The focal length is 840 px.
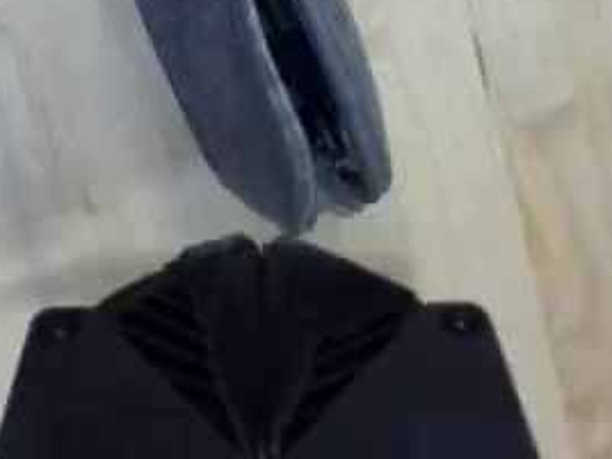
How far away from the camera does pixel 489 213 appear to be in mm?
437

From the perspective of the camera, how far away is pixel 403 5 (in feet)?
1.393

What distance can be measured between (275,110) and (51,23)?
0.447ft

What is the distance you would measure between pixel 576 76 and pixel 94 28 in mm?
248

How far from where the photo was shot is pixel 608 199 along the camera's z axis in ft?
1.469

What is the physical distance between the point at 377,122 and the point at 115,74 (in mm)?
131

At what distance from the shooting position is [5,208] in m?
0.396

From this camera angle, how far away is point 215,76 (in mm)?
353

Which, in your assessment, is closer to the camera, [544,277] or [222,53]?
[222,53]

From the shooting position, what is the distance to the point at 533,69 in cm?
43.8

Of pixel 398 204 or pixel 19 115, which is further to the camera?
pixel 398 204

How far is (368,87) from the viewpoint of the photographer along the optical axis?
38.1cm

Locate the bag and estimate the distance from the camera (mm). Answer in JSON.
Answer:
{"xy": [234, 19], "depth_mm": 328}

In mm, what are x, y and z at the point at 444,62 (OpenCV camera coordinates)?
(70, -85, 429)

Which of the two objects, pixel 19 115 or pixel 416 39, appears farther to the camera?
pixel 416 39

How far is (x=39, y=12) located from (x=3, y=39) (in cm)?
2.2

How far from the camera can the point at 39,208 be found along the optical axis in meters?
0.399

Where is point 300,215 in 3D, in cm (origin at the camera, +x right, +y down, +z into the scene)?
(-0.3, -0.6, 37.3)
